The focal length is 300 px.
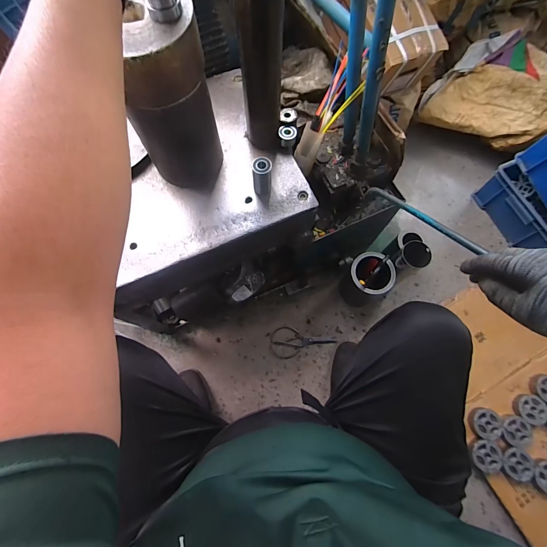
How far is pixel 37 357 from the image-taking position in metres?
0.17

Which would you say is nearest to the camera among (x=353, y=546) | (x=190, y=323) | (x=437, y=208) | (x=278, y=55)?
(x=353, y=546)

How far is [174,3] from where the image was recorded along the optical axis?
34.9cm

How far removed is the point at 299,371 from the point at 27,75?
87.0 centimetres

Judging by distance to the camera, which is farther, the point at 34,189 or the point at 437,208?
the point at 437,208

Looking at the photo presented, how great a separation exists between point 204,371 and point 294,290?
0.37 metres

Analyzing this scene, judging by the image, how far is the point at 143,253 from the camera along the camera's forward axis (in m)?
0.54

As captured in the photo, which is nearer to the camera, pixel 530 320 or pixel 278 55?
pixel 530 320

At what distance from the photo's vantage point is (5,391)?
0.537 feet

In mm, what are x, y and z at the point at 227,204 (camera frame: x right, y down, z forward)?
(-88, -130, 572)

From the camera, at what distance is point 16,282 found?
0.17 metres

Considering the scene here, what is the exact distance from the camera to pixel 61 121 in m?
0.20

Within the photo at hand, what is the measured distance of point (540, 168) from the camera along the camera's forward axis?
89.6 cm

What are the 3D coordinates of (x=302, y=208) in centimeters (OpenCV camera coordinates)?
(5.4, -12.2, 56.8)

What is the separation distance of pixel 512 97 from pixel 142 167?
1247 mm

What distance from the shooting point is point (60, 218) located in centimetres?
18.9

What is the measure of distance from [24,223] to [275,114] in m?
0.49

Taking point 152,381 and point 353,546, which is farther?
point 152,381

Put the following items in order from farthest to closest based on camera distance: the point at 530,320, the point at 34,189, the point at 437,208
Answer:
the point at 437,208
the point at 530,320
the point at 34,189

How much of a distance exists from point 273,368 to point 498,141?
1.12m

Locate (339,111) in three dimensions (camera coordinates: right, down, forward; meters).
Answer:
(0.132, -0.323, 0.598)

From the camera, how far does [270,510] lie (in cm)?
29.4

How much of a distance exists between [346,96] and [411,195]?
0.66 metres
